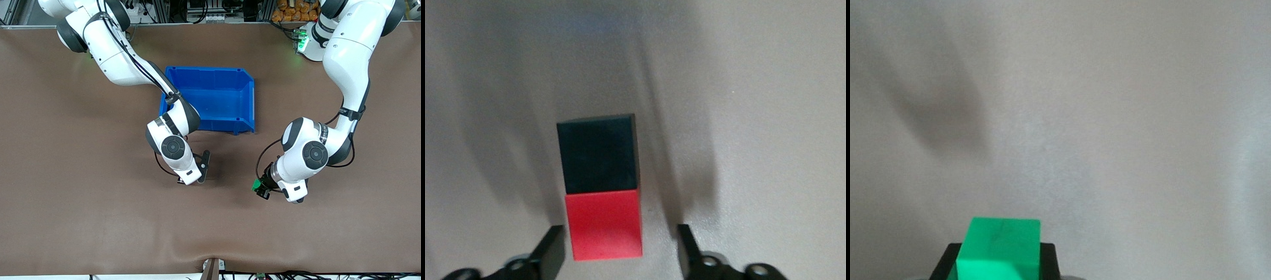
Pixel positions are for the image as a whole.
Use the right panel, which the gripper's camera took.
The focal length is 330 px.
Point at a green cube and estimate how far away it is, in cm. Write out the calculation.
Pixel: (999, 271)
Endpoints: (958, 270), (1038, 272)
Apparent size = √((1038 − 958)² + (272 − 270)²) = 80 px
Actual size ≈ 3.2 cm
Depth = focal length × actual size / apparent size = 330 × 3.2 / 80 = 13.2 cm
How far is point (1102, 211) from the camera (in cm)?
27.4
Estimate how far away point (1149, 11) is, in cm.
22.0
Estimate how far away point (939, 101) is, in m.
0.225
